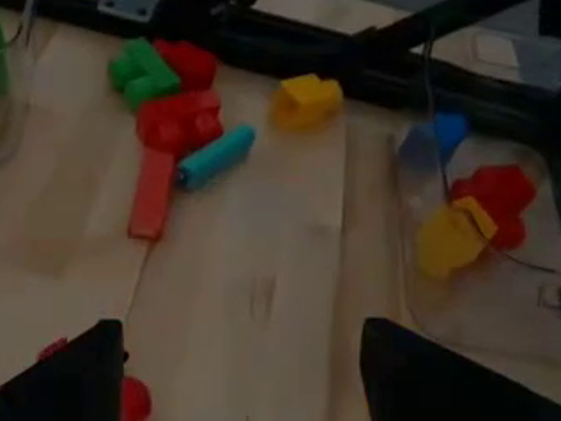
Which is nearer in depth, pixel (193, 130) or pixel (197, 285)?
Pixel (197, 285)
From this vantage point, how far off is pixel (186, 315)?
36.8 cm
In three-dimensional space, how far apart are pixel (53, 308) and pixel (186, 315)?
8.5 cm
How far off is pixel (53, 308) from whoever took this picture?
34.3 cm
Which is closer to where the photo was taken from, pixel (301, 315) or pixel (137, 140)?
Pixel (301, 315)
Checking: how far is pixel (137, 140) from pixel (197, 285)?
14.1 cm
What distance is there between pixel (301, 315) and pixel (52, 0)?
37.0 cm
